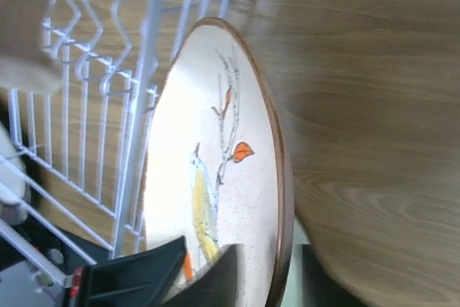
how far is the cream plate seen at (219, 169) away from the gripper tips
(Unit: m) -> Estimated at 0.073 m.
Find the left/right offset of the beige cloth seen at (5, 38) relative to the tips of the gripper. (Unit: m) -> It comes to 0.114 m to the left.
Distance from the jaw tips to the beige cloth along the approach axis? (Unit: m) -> 0.081 m ahead.
